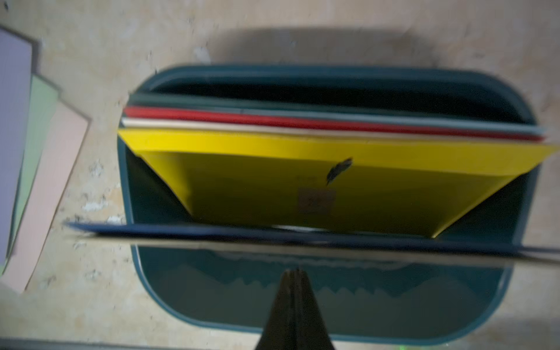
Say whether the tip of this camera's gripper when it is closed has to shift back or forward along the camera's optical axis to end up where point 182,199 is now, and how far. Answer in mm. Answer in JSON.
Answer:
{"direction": "forward", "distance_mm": 53}

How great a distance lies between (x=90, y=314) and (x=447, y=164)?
381 millimetres

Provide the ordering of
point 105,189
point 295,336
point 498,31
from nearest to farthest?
point 295,336 < point 498,31 < point 105,189

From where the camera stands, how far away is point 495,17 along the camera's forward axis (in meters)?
0.151

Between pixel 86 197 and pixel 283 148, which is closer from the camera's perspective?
pixel 283 148

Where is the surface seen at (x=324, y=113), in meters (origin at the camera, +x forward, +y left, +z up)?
(0.091, -0.016, 0.024)

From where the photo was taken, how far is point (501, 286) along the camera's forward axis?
5.03 inches

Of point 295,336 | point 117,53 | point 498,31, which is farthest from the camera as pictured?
point 117,53

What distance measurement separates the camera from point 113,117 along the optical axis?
0.607 feet

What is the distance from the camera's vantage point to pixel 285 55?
16.6cm

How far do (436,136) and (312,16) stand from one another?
13.2 cm

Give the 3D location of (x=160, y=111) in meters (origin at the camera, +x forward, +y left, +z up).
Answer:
(0.095, 0.062, 0.027)

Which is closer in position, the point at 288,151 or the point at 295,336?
the point at 295,336

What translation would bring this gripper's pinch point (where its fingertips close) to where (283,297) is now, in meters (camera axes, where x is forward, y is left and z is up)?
(-0.023, 0.002, 0.007)

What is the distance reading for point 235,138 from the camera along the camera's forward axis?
0.094m

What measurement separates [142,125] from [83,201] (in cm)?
18.7

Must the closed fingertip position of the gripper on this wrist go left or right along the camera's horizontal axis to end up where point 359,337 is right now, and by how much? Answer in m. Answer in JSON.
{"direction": "right", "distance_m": 0.052}

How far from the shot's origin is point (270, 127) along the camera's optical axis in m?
0.092

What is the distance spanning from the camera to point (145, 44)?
17.1 centimetres

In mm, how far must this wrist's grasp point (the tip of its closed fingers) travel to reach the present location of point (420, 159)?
85

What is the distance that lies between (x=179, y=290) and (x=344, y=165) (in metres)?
0.149

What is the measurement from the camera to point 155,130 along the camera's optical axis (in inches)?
3.73

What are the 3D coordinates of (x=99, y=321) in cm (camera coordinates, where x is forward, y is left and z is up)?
(23.6, 22.8, -16.9)

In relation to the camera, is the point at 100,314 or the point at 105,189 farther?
the point at 100,314

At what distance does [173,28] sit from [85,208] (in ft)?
0.636

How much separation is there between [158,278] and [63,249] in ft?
0.585

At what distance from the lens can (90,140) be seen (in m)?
0.191
